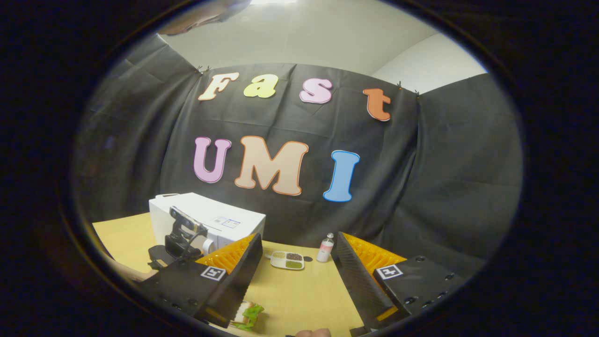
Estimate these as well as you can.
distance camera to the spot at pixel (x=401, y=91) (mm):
755
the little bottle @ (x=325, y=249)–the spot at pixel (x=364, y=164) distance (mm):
528
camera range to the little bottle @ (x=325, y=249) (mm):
598
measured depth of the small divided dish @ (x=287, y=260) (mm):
571
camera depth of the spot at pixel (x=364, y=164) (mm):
752
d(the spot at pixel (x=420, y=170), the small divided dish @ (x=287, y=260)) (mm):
891
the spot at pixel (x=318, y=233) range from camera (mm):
749
